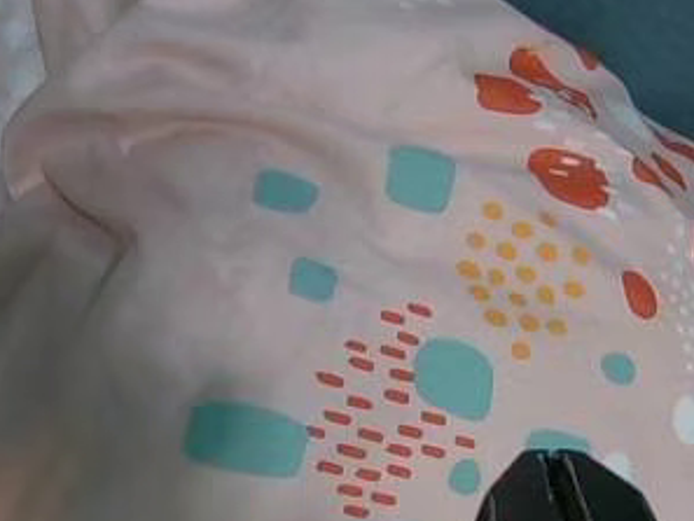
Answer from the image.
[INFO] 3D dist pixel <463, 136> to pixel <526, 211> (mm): 34
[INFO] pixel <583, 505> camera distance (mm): 87
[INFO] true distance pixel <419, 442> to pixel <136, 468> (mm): 83
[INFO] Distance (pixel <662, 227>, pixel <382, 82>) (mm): 121
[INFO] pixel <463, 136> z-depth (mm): 337
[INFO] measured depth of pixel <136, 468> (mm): 279
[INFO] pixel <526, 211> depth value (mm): 332
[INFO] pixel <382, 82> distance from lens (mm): 330
